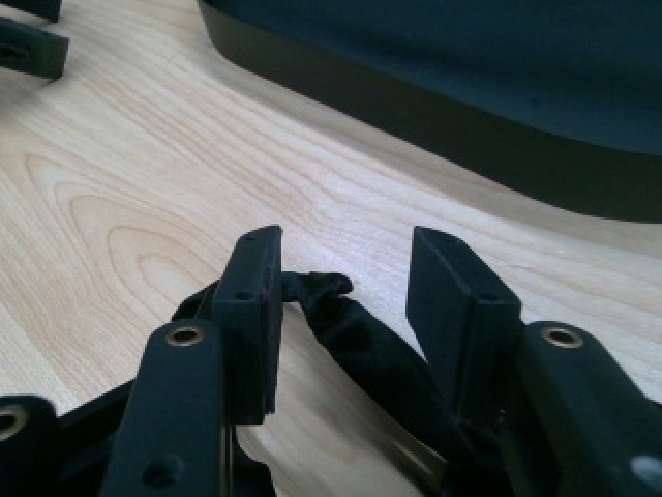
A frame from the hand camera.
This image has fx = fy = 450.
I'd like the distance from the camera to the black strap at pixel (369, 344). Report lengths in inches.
4.4 in.
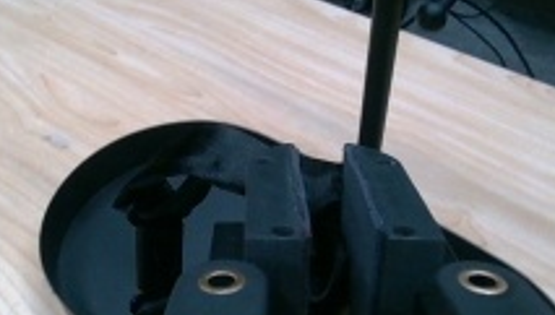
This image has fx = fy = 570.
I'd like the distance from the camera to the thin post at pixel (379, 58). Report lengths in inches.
9.1 in.
